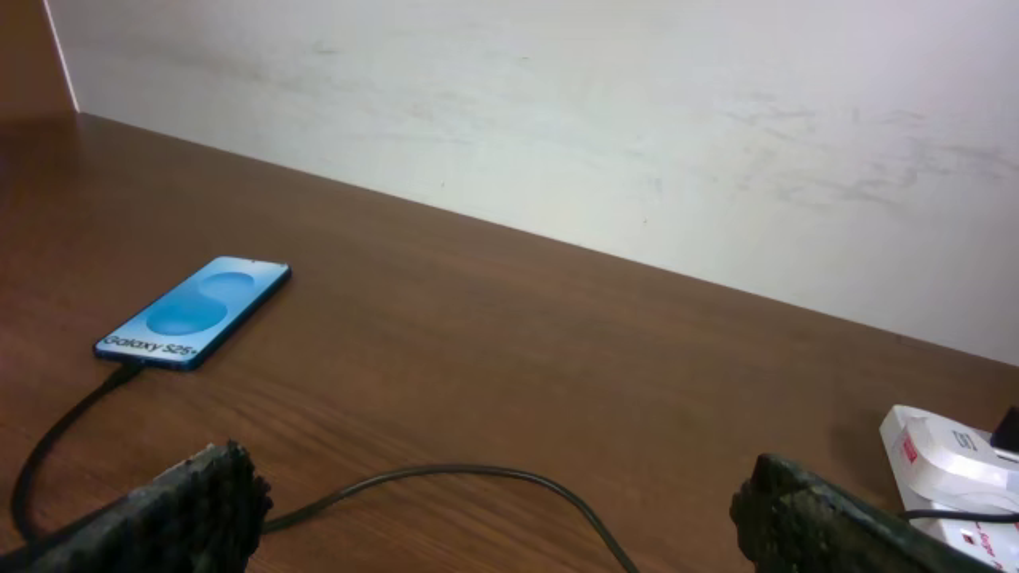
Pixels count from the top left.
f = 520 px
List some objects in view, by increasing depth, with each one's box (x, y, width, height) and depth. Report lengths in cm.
black cable: [263, 465, 375, 108]; 27.6 cm
white plastic device: [880, 406, 139, 167]; 30.1 cm
blue smartphone: [94, 256, 197, 113]; 39.3 cm

